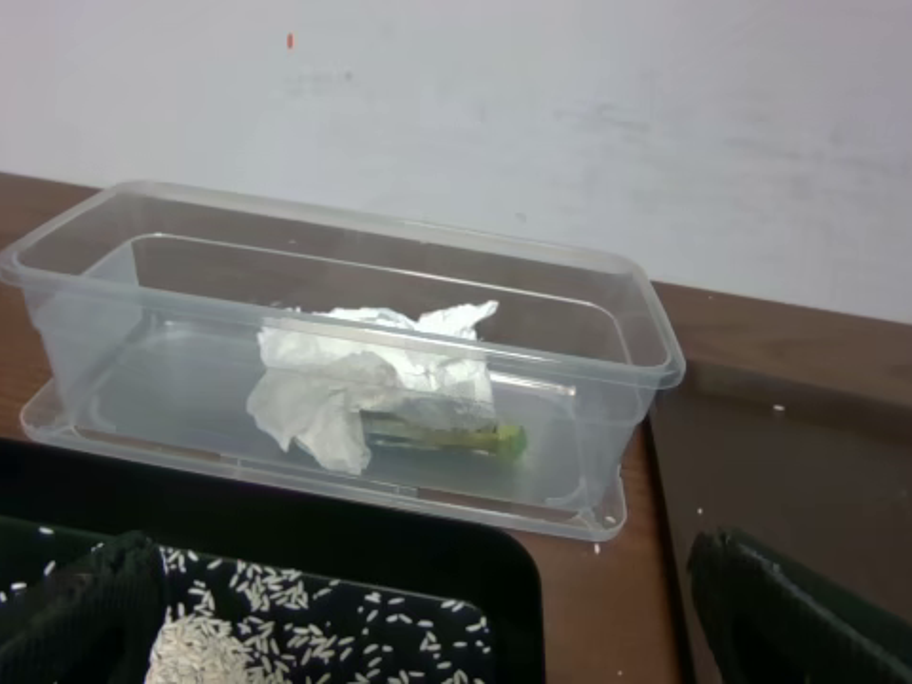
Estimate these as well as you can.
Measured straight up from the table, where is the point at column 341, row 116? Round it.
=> Its height is 11 cm.
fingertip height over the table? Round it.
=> The drop is 16 cm.
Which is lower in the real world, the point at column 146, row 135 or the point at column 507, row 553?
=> It's the point at column 507, row 553.
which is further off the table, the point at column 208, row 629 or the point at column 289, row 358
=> The point at column 289, row 358 is higher.
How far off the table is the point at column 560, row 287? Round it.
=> It's 8 cm up.
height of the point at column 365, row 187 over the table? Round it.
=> Its height is 5 cm.
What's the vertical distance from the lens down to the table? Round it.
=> The camera is at 24 cm.
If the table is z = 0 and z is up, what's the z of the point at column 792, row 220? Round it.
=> It's 8 cm up.
